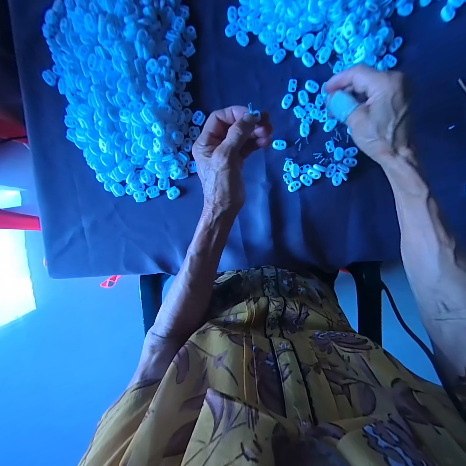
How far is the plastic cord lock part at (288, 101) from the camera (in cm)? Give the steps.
Edge pixels: (291, 93), (283, 108)
Actual size ≈ 2.7 cm
Size in the image = √((291 - 283)² + (108 - 93)²) = 17 px
Focal length ≈ 210 px
Depth = focal length · actual size / size in the image = 210 · 2.7 / 17 = 33.4 cm
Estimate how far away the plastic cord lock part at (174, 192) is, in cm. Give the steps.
Edge pixels: (167, 197), (179, 189)
Actual size ≈ 2.4 cm
Size in the image = √((179 - 167)² + (197 - 189)²) = 14 px
Depth = focal length · actual size / size in the image = 210 · 2.4 / 14 = 36.0 cm
